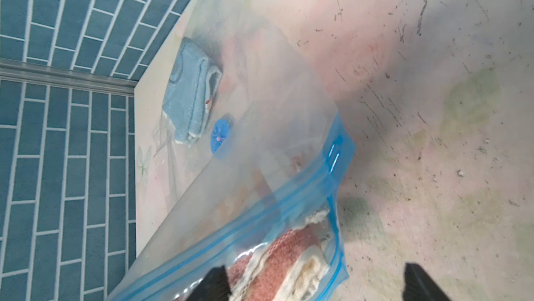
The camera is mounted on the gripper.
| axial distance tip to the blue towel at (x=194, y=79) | 14 inches |
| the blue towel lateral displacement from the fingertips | 7 inches left |
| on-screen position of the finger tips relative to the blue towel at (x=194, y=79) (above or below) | below |
